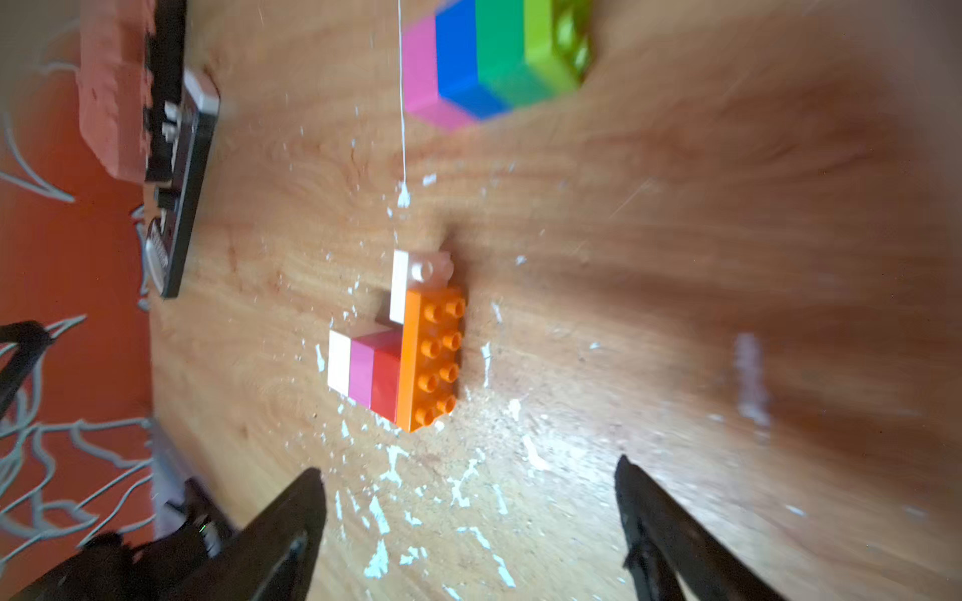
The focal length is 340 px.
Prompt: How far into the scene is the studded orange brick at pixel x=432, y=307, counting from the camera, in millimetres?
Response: around 152 mm

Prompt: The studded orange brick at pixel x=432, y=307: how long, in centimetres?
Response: around 6.0 cm

